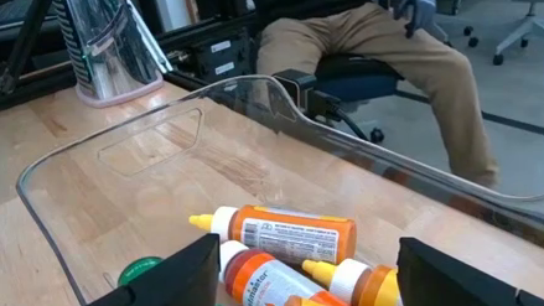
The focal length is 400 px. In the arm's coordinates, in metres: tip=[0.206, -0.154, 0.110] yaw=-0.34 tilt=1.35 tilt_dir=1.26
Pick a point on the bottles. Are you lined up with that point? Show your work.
Bottles: pixel (284, 232)
Spot straight below the gripper: below the image
Error right in the image ≈ -0.014 m
Error up in the image ≈ 0.126 m
Image right, in the arm's axes = (cos(yaw), sin(yaw)) = (cos(-0.34), sin(-0.34)) = (0.943, -0.333)
Image up, in the arm's axes = (-sin(yaw), cos(yaw)) = (0.333, 0.943)
Move = error right * image right + error up * image up = -0.014 * (0.943, -0.333) + 0.126 * (0.333, 0.943) = (0.029, 0.123) m
New position = tip + move = (0.206, -0.154) + (0.029, 0.123) = (0.235, -0.031) m
Length of the move = sqrt(0.029^2 + 0.123^2) = 0.126 m
Lined up (within 0.02 m)? 0.126 >= 0.02, so no
